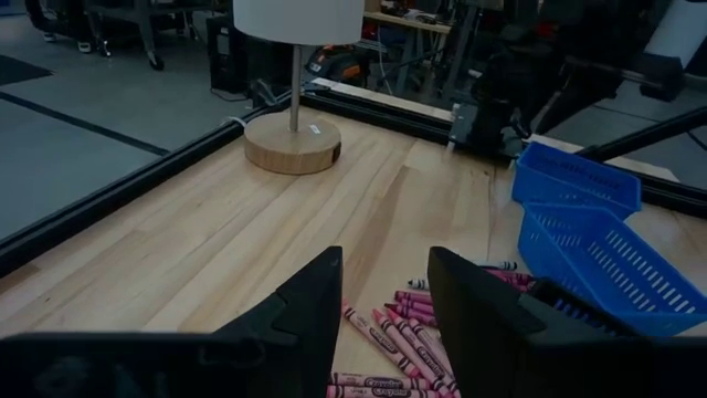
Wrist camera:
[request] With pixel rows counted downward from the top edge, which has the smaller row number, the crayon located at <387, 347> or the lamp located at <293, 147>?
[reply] the lamp
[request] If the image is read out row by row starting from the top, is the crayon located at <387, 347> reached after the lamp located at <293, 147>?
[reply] yes
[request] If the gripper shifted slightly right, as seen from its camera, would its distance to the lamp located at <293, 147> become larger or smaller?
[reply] larger
